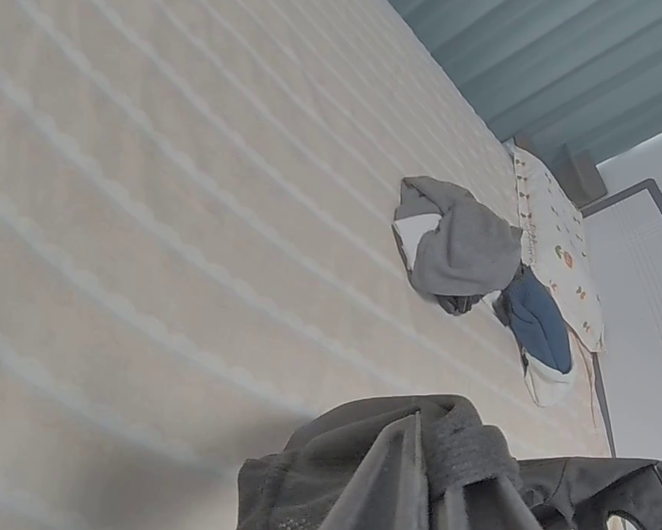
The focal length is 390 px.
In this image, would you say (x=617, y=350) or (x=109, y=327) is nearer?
(x=109, y=327)

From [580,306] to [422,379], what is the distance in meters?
0.756

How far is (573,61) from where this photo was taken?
4.154ft

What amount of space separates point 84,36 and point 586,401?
1.257 metres

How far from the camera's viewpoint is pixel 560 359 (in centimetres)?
67.2

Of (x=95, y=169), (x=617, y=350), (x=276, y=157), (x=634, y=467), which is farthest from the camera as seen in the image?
(x=617, y=350)

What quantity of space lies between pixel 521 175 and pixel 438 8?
0.738 m

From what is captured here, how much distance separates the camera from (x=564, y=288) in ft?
3.107

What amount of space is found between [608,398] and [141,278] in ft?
3.923

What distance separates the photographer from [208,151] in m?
0.408

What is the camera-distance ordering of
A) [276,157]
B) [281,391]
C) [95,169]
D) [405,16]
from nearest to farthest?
[95,169], [281,391], [276,157], [405,16]

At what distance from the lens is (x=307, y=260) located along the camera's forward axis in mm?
452

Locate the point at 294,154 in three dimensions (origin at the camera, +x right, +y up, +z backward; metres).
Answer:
(-0.050, 0.139, -0.500)

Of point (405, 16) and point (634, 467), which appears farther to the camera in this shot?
point (405, 16)

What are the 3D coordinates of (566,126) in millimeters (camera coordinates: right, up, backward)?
(1050, 628, -1501)

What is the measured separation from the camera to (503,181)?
1130mm

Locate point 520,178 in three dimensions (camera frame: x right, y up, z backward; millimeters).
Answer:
(641, 293, -1216)

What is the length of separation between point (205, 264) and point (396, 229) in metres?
0.308

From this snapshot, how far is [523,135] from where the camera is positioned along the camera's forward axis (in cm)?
159.9

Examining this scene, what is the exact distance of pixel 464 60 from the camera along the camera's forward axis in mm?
1413

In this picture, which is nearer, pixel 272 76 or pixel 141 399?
pixel 141 399

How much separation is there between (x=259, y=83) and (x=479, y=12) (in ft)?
4.031

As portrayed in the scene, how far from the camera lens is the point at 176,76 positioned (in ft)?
1.335
